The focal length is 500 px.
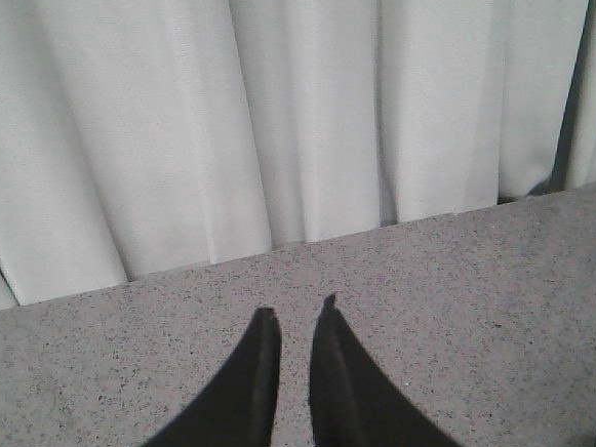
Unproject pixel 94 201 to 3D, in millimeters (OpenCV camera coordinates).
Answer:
(-193, -21, 483)

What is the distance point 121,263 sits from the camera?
539 millimetres

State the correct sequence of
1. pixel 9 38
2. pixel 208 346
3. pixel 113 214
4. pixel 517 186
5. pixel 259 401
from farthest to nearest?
pixel 517 186 → pixel 113 214 → pixel 208 346 → pixel 9 38 → pixel 259 401

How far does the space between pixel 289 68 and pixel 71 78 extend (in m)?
0.192

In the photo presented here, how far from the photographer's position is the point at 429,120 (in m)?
0.524

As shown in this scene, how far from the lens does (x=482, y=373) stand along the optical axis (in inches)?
17.07

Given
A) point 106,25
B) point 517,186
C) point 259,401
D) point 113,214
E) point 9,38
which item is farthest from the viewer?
point 517,186

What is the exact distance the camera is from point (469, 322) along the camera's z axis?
47.7 centimetres

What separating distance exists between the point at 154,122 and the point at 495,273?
14.72 inches

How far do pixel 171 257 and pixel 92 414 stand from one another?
0.190 meters

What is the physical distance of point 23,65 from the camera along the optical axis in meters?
0.391

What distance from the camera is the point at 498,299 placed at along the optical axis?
0.497 metres

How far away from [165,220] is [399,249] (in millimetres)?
256

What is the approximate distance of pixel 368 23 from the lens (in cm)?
46.5

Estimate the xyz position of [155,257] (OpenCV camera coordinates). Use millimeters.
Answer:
(-157, 38, 561)

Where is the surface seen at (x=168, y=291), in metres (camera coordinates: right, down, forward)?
(-0.132, 0.069, 0.521)

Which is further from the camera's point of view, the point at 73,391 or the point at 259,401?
the point at 73,391

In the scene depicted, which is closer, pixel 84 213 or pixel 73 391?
pixel 73 391

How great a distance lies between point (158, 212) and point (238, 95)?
0.535 feet

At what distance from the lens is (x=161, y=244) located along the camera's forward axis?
0.554 metres

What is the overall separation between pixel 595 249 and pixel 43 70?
56.4 centimetres

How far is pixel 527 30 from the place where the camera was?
1.734ft
